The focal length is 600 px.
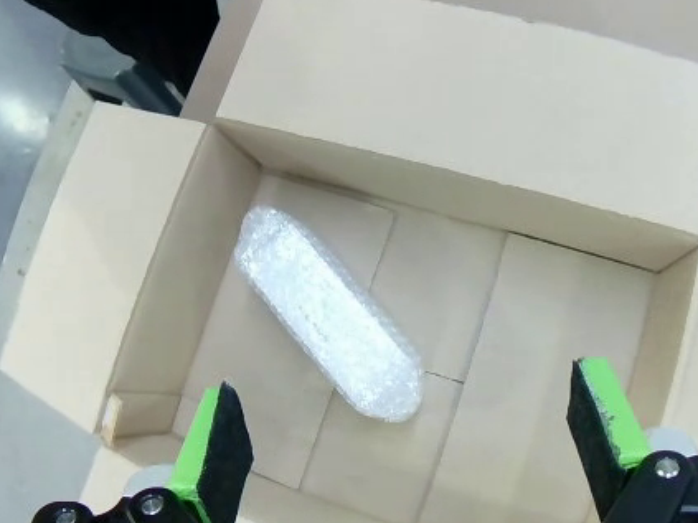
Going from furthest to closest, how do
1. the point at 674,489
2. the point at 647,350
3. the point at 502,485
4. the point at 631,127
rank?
the point at 502,485 → the point at 647,350 → the point at 631,127 → the point at 674,489

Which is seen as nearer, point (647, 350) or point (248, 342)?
point (647, 350)

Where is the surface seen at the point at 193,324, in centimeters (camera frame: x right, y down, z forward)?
(-12.7, 5.2, 47.7)

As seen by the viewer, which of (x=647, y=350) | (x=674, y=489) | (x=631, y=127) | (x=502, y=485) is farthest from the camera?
(x=502, y=485)

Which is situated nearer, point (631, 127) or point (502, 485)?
point (631, 127)

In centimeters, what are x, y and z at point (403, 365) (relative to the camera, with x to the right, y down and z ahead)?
(3.5, 6.8, 38.7)

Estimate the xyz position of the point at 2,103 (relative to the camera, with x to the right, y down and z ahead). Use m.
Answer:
(-1.229, -0.535, 1.811)

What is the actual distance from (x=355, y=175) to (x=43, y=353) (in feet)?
0.908

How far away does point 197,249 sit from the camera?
45.2 centimetres

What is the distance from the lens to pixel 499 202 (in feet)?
1.311

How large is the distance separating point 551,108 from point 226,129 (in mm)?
233

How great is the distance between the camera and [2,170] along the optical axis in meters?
1.739

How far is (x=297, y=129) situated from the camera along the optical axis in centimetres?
39.9

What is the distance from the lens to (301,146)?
16.40 inches

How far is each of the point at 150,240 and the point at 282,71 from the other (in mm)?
152

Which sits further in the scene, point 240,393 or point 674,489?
point 240,393

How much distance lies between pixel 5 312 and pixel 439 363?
63.00 inches

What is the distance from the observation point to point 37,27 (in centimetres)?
185.2

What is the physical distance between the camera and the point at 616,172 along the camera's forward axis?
34.8 centimetres

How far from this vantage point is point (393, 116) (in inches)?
15.18

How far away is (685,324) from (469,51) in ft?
0.750

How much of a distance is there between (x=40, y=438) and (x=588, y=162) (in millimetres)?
1622

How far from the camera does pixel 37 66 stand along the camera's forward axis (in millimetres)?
1806
